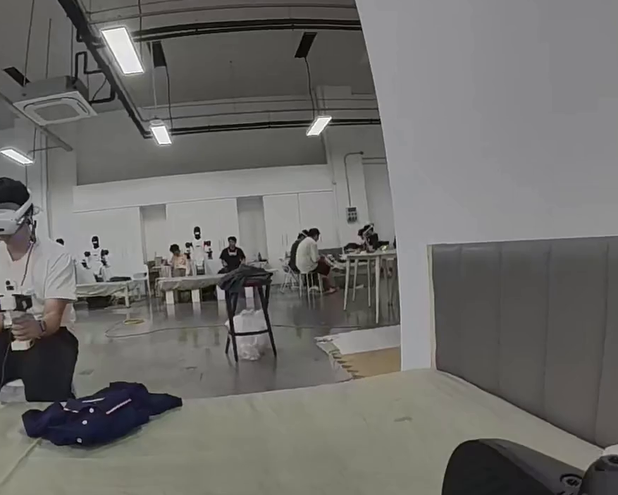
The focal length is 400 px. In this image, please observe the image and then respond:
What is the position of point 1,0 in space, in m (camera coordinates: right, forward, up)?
(-4.446, 4.109, 3.951)

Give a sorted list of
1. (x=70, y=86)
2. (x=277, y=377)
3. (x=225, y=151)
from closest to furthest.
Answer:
(x=277, y=377) → (x=70, y=86) → (x=225, y=151)

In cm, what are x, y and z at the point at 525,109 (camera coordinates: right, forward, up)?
(55.7, 89.8, 33.6)

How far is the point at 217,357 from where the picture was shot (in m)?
3.42

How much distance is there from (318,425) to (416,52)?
126.9 cm

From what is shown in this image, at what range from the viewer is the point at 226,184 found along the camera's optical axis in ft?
26.54

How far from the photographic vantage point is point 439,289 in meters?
1.20

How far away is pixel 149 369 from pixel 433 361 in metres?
2.58

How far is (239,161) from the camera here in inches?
329.33

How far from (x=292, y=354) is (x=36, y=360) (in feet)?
8.14

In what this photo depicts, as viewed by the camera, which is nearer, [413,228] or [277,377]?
[413,228]

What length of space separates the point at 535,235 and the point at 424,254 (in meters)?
0.59

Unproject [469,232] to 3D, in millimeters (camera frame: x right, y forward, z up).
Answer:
(501, 1200, 47)

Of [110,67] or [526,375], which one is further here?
[110,67]

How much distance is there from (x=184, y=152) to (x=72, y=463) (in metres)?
8.14

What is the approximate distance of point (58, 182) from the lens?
719.8cm

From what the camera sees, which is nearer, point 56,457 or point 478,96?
point 56,457

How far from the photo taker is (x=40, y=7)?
182.41 inches

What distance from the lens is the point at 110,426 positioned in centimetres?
75.9

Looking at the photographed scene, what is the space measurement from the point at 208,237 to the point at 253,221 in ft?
3.23

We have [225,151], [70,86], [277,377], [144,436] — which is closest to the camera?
[144,436]

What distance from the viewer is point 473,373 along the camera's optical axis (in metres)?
1.03

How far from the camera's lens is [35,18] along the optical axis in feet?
15.89
